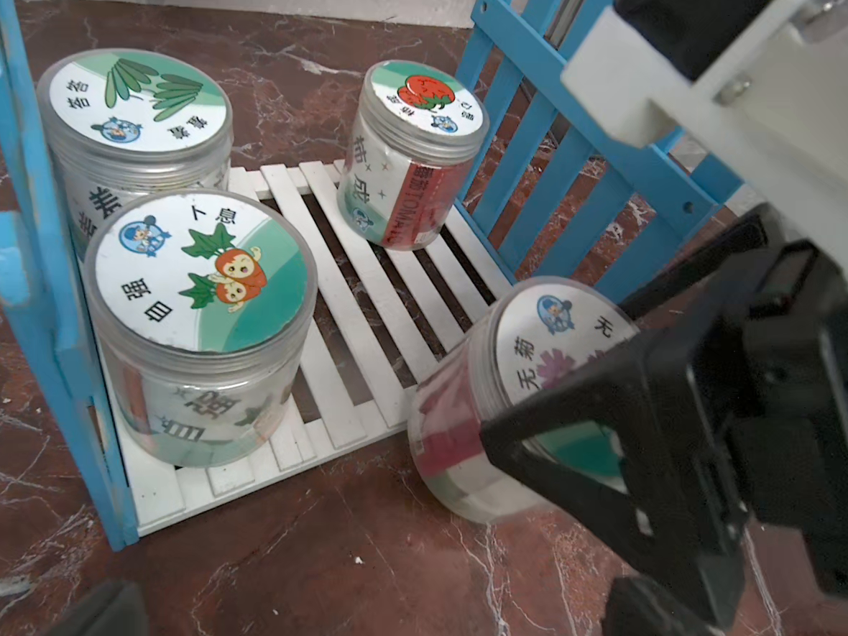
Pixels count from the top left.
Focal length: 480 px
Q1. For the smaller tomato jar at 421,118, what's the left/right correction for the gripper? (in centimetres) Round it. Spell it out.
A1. Right: three centimetres.

